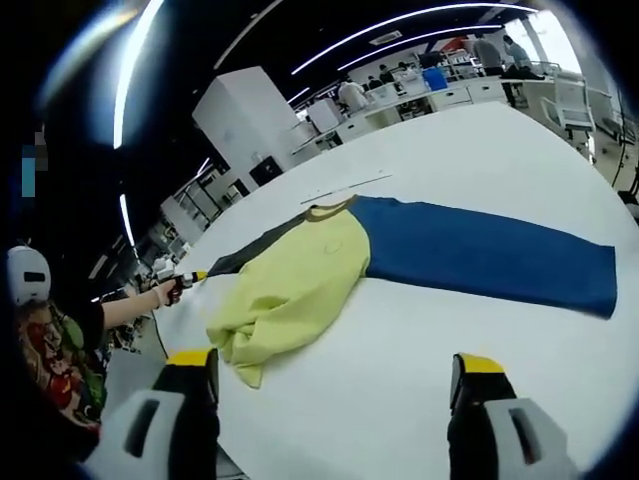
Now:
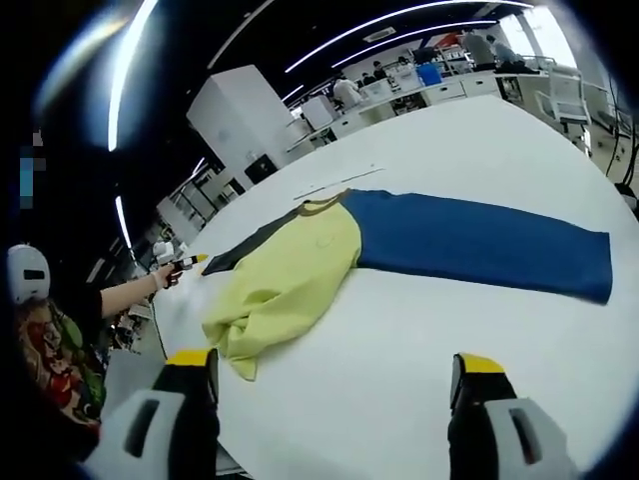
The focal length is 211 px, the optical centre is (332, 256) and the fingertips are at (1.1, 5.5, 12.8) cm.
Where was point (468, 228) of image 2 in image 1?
[476, 239]
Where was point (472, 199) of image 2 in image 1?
[480, 210]
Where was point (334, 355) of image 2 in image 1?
[342, 365]
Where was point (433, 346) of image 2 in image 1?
[436, 354]
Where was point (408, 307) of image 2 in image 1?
[416, 319]
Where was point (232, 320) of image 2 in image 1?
[237, 326]
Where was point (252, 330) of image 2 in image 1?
[259, 337]
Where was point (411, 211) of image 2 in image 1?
[420, 220]
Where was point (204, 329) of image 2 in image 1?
[208, 334]
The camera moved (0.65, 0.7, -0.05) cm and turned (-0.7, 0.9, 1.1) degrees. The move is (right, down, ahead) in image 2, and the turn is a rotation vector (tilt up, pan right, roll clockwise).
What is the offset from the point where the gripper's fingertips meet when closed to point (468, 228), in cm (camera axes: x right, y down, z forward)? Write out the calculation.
Same point in image 1: (476, 239)
Lens distortion: too large to triangulate
Depth by eye ~ 19.9 cm
Right of the camera ~ 15.2 cm
Down from the camera ~ -3.1 cm
Offset = (right, down, depth) - fingertips = (15.2, -3.1, 19.9) - (1.1, 5.5, 12.8) = (14.1, -8.6, 7.1) cm
Would closing now pinch that exact spot? no
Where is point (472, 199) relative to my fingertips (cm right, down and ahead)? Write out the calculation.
Same point in image 1: (480, 210)
Lens distortion: too large to triangulate
Depth by eye ~ 22.2 cm
Right of the camera ~ 18.1 cm
Down from the camera ~ -7.3 cm
Offset = (right, down, depth) - fingertips = (18.1, -7.3, 22.2) - (1.1, 5.5, 12.8) = (17.0, -12.8, 9.4) cm
Would closing now pinch that exact spot? no
